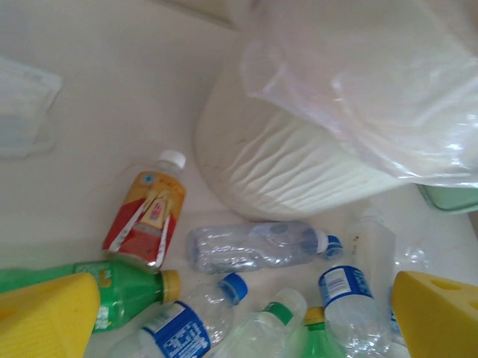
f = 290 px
lateral correction for the labelled bottle at pixel column 138, row 238	0.096 meters left
jaw tips to the labelled bottle at pixel column 138, row 238 forward along the tool axis	0.150 meters
